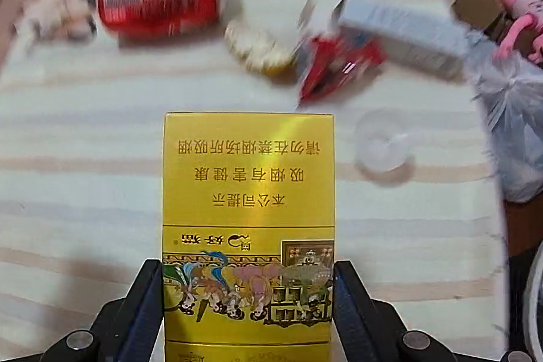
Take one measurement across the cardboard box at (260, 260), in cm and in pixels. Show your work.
Physical size ≈ 5.3 cm
Opposite edges: (163, 259), (333, 261)
Size in the image = √((333 - 163)² + (261 - 259)²) = 170 px
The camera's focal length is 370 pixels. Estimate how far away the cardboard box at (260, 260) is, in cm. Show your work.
Depth = focal length · physical size / size in the image = 370 · 5.3 / 170 = 11.5 cm
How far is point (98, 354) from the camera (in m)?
0.073
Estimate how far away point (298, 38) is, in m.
0.292
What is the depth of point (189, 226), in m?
0.112
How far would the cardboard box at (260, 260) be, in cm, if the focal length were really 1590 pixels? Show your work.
Depth = focal length · physical size / size in the image = 1590 · 5.3 / 170 = 49.6 cm
